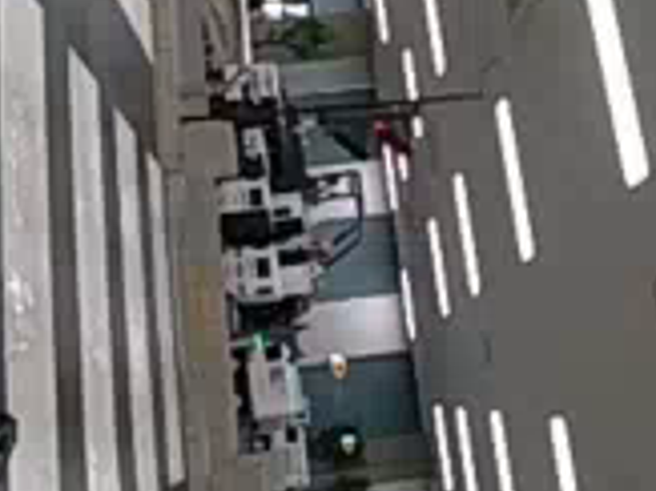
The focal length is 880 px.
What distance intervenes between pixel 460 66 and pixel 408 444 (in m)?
6.661

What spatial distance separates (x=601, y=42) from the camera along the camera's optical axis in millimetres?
4434

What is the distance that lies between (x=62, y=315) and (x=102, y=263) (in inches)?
31.54

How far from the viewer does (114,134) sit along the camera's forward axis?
5.061 m

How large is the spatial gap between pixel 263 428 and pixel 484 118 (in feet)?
13.786

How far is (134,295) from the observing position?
16.918 ft

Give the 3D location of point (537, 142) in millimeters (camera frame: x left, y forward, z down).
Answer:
(-1437, 5969, -712)

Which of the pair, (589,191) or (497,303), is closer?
(589,191)

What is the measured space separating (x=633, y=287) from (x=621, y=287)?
7.21 inches

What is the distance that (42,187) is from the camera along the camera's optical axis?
11.699 ft

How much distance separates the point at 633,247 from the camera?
446.9 centimetres

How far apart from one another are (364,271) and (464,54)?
226.26 inches

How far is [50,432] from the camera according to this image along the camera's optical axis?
342.4 cm

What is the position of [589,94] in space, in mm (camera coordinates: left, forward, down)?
(-1467, 4842, -851)

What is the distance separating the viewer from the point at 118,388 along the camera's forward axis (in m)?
4.580

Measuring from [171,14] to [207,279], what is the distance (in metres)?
2.281

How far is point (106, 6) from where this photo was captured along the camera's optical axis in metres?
5.138

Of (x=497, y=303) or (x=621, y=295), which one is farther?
(x=497, y=303)

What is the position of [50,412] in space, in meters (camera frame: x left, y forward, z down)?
(1.072, 3.447, 0.638)

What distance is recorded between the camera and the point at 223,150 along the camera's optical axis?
6.980 m
